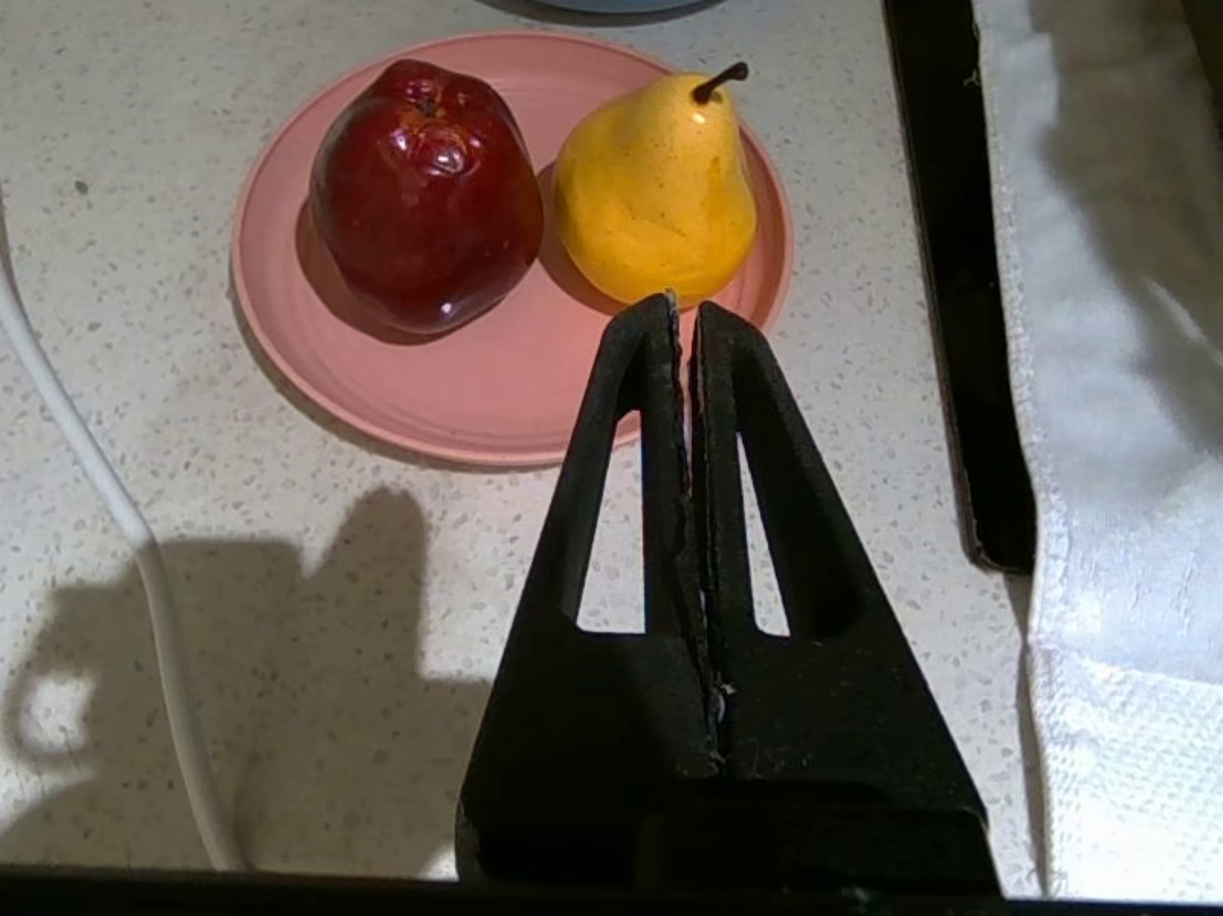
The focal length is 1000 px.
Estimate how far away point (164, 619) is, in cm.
29.2
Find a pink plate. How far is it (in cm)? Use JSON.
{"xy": [467, 394], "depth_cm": 33.4}
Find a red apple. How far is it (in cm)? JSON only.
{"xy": [426, 208], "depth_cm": 28.9}
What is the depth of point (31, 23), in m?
0.42
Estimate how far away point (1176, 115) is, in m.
0.43
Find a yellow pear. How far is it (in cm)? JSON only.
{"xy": [651, 177], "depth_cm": 30.8}
